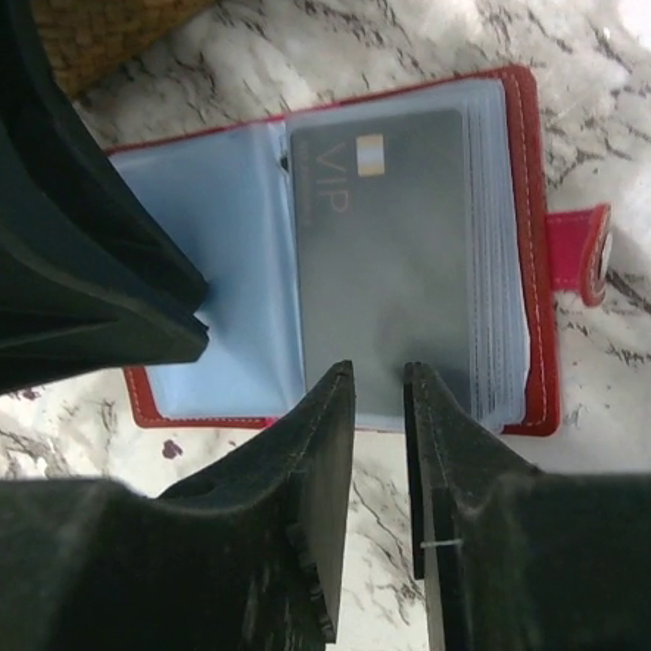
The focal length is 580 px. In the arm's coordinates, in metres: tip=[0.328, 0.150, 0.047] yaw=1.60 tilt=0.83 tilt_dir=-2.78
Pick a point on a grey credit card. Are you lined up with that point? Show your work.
Grey credit card: pixel (382, 242)
Going straight down, the gripper lands at: (407, 363)
Error right in the image ≈ -0.007 m
Error up in the image ≈ 0.034 m
Image right, in the arm's axes = (cos(yaw), sin(yaw)) = (cos(1.60), sin(1.60)) = (-0.029, 1.000)
Image up, in the arm's axes = (-sin(yaw), cos(yaw)) = (-1.000, -0.029)
Move = error right × image right + error up × image up = -0.007 × (-0.029, 1.000) + 0.034 × (-1.000, -0.029) = (-0.034, -0.008) m
New position = tip + move = (0.328, 0.150) + (-0.034, -0.008) = (0.294, 0.142) m
Length of the move = √((-0.034)² + (-0.008)²) = 0.035 m
Lined up (within 0.02 m)? 0.035 ≥ 0.02, so no
